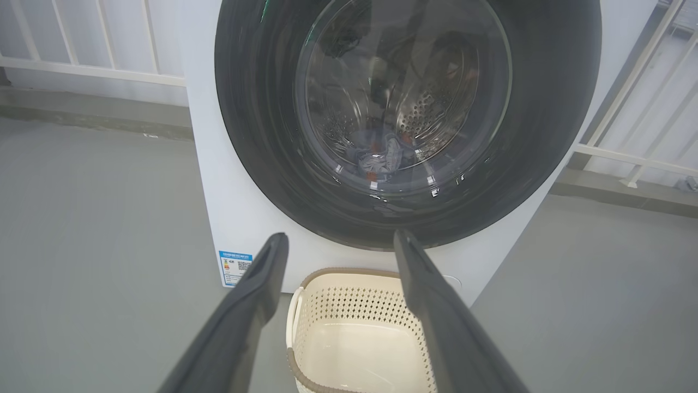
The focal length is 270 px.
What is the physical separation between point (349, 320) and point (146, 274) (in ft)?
1.439

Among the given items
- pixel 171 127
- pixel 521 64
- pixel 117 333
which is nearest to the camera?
pixel 521 64

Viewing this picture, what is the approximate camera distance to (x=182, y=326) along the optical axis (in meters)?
0.476

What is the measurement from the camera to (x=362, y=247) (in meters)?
0.444

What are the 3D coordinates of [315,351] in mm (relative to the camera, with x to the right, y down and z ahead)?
(-63, 303, 496)

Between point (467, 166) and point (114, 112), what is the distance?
1.329 m

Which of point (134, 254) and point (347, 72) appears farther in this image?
point (134, 254)

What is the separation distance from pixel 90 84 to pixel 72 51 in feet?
0.508

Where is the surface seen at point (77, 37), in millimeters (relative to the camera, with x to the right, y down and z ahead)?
(-1048, -588, 960)

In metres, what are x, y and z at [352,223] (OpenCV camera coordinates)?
(0.006, 0.053, 0.419)

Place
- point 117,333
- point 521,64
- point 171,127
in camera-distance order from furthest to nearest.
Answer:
point 171,127 → point 117,333 → point 521,64

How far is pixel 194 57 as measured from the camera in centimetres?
33.6

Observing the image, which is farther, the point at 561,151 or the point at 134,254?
the point at 134,254

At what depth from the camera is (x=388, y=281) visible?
20.36 inches

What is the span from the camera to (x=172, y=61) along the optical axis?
100.6 centimetres

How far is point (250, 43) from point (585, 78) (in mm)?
395

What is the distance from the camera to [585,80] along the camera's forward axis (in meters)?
0.303

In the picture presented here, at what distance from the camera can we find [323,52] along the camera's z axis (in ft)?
1.134

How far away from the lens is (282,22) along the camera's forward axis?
30.7 centimetres

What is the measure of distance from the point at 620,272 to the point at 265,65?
3.792 feet

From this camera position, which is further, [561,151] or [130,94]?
[130,94]

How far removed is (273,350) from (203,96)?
1.434 feet

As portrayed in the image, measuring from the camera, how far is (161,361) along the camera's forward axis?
42.2 cm
